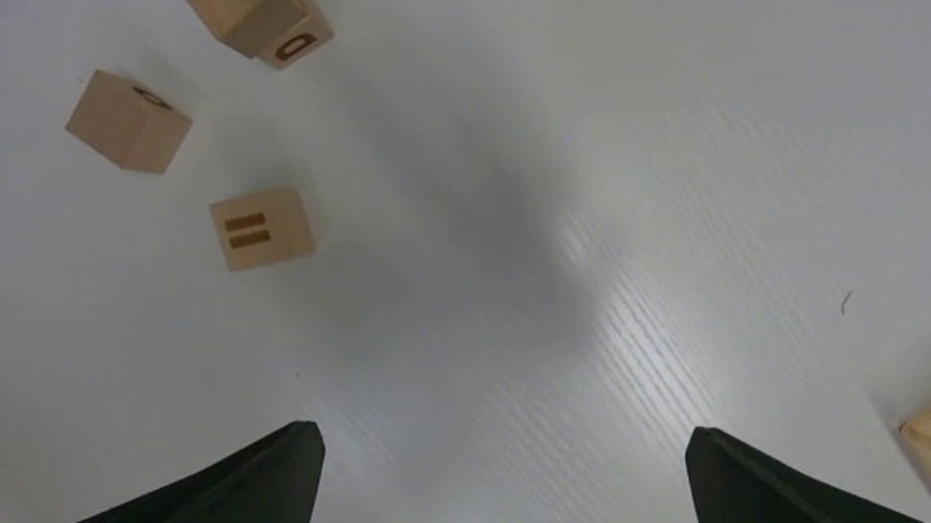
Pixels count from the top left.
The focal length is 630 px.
If the plain light-brown wood block at x=244, y=0 were slid sideways to the farther side edge of the photo, which edge would it reach, right or left?
Answer:
right
For someone standing behind the camera and looking the same way, is the plain light-brown wood block at x=244, y=0 to their right or left?
Answer:
left
